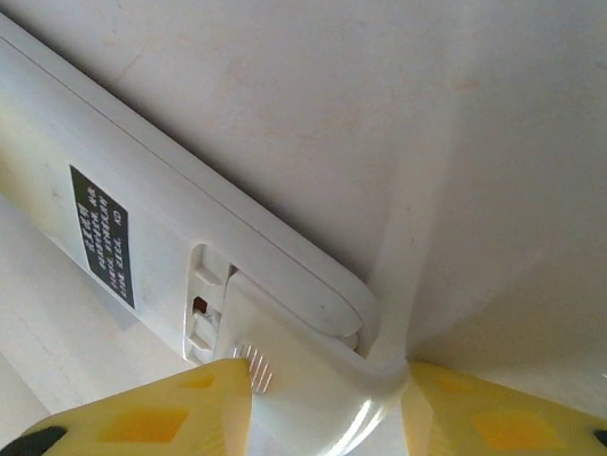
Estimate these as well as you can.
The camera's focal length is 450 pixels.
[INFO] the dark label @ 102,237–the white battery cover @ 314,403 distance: 5.8 centimetres
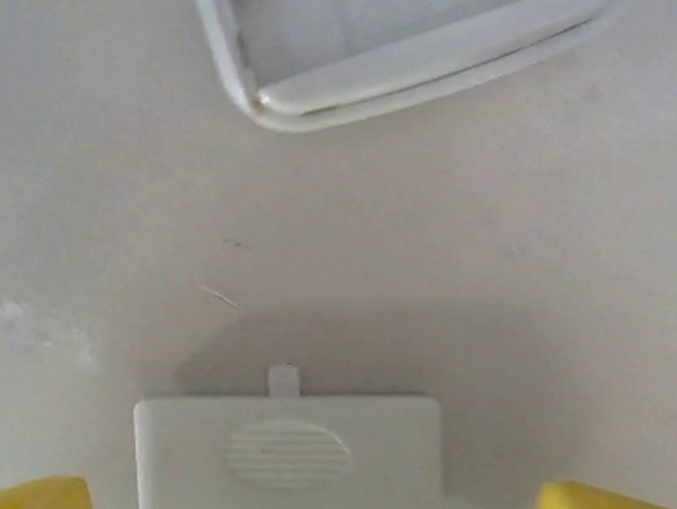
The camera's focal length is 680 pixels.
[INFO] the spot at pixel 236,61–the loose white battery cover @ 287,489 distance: 6.4 centimetres
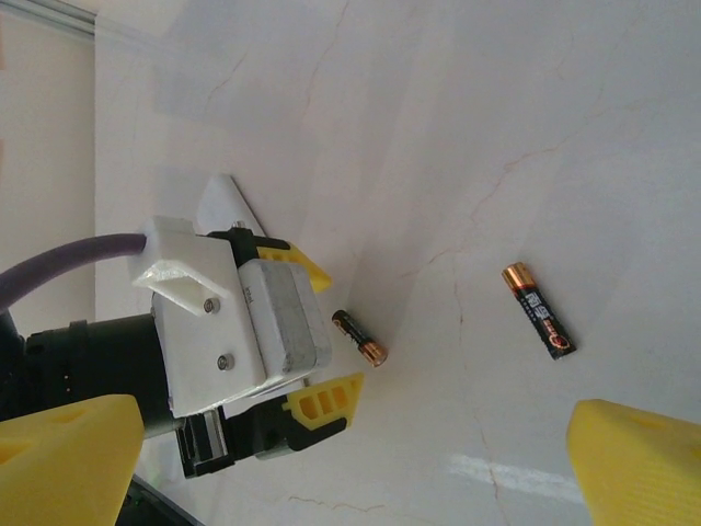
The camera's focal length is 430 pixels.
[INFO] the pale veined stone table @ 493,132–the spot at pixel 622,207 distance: 6.7 centimetres
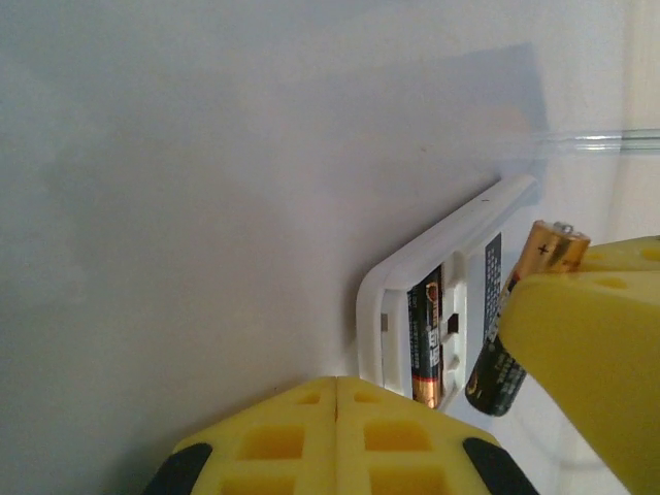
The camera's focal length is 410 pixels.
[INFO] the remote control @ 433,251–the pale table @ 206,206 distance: 6.5 centimetres
